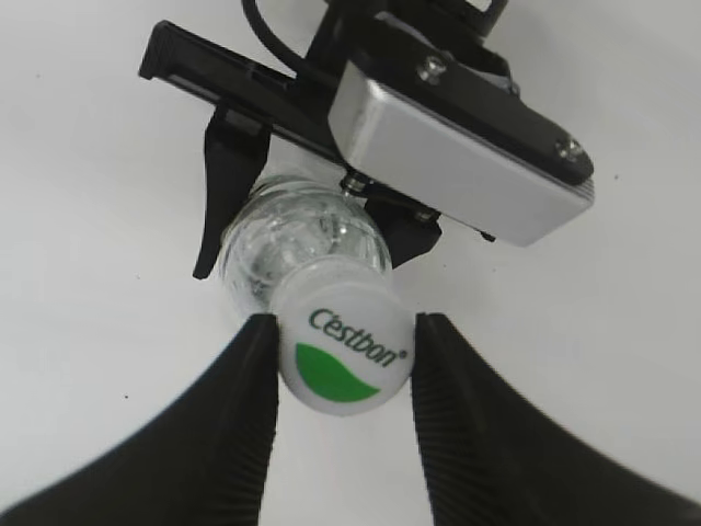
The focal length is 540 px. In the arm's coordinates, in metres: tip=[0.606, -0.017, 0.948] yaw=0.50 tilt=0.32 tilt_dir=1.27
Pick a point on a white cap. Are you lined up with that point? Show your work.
White cap: at (346, 329)
Spot straight below the gripper: (348, 355)
Offset right in the picture ≈ -0.002 m
Offset up in the picture ≈ 0.010 m
Picture right, in the arm's axes = (cos(yaw), sin(yaw)) = (cos(0.50), sin(0.50)) = (0.878, 0.479)
Picture up, in the arm's axes = (-sin(yaw), cos(yaw)) = (-0.479, 0.878)
Move = offset right × picture right + offset up × picture up = -0.002 × (0.878, 0.479) + 0.010 × (-0.479, 0.878) = (-0.007, 0.008) m
New position = tip + move = (0.606, -0.017) + (-0.007, 0.008) = (0.599, -0.009) m
Length of the move = √((-0.007)² + 0.008²) = 0.011 m
Lined up (within 0.02 m)? 0.011 < 0.02, so yes
